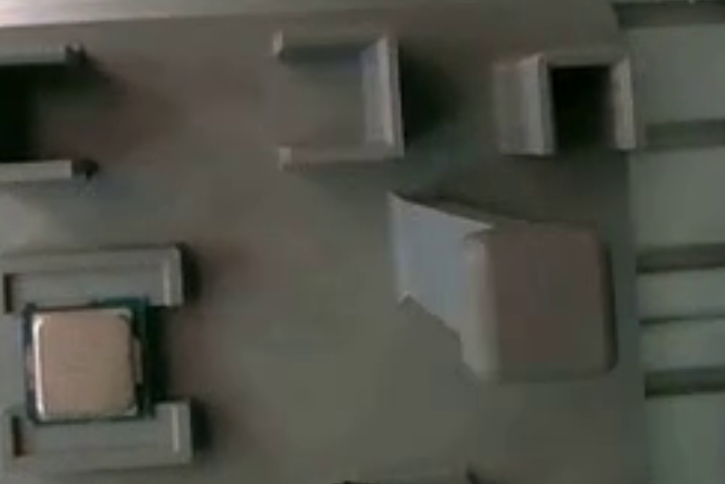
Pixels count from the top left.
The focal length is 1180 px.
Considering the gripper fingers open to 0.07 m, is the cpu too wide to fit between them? no
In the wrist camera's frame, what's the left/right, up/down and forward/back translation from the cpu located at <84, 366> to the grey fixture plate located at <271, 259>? 0.057 m right, 0.030 m up and 0.017 m forward
